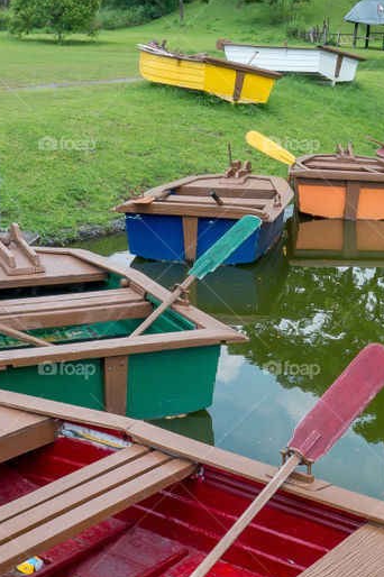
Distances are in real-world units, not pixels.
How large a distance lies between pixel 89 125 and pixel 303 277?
20.3ft

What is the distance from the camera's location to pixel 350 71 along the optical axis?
24269mm

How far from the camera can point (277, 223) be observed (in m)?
11.9

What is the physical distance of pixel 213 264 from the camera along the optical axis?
6.82 metres

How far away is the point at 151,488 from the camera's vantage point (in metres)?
4.17

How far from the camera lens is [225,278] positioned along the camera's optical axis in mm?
10802

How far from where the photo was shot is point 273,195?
11237 mm

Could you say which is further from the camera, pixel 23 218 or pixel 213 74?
pixel 213 74

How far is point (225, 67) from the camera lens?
1857 centimetres

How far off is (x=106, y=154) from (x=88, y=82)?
751 cm

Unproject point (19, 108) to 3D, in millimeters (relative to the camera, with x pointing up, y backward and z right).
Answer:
(3297, -16698, -3151)

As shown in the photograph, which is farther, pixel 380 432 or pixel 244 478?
pixel 380 432

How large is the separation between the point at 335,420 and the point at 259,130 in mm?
14631

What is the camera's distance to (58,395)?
19.6ft

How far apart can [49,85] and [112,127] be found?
554cm

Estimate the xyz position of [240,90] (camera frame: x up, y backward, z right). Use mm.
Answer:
(4111, -18850, 1017)

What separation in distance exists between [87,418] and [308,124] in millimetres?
15881

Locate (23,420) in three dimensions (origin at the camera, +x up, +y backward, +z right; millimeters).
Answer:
(-694, -4769, -888)

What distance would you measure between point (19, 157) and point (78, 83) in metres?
8.39

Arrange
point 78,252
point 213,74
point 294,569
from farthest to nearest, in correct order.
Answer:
1. point 213,74
2. point 78,252
3. point 294,569

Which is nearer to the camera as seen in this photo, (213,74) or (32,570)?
(32,570)

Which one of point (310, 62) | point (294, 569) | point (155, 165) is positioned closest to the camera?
point (294, 569)

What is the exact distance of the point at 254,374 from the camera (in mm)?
7691
